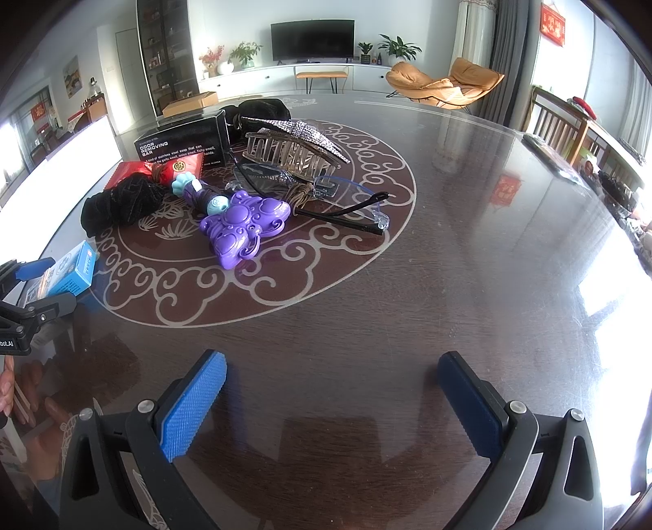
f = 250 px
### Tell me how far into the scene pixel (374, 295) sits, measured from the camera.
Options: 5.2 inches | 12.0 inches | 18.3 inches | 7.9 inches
5.2 inches

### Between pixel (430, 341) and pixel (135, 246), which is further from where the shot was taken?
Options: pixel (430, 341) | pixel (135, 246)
pixel (135, 246)

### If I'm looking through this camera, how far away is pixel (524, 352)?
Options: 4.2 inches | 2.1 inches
4.2 inches

